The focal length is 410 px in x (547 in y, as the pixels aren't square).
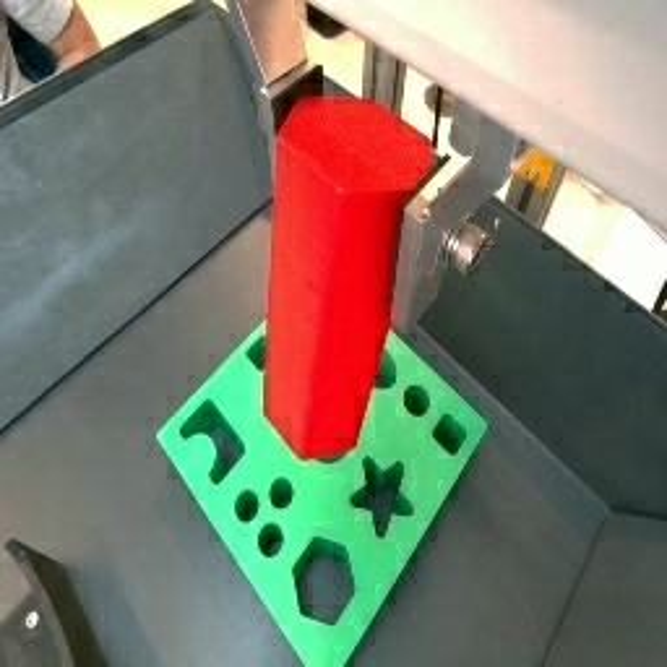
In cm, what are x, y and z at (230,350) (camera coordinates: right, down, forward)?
(-11.6, 1.6, 49.3)

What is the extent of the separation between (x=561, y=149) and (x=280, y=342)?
0.105 m

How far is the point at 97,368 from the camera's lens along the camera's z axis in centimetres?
48.3

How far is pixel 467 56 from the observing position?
0.071 metres

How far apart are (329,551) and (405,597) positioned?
3.09 inches

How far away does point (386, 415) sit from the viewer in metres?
0.398

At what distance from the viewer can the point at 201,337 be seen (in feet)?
1.646

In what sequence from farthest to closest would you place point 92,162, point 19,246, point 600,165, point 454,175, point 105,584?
point 92,162 → point 19,246 → point 105,584 → point 454,175 → point 600,165

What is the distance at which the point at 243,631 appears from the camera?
0.363m

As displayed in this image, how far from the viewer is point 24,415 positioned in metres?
0.456

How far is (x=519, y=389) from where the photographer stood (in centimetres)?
43.3

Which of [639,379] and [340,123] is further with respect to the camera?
[639,379]

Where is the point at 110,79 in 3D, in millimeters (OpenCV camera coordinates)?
(-252, -223, 471)

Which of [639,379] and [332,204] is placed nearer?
[332,204]

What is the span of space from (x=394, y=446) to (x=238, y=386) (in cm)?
16.2

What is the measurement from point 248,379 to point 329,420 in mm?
272

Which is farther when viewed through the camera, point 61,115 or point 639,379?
point 61,115

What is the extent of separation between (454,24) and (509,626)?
1.319 ft

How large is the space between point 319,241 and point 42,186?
1.520ft

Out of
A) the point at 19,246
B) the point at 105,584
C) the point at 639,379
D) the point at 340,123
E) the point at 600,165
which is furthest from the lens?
the point at 19,246

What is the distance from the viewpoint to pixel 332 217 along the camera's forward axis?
0.110 m

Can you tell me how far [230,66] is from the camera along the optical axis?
21.95 inches

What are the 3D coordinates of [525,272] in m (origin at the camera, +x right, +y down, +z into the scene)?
(0.187, -0.043, 0.380)
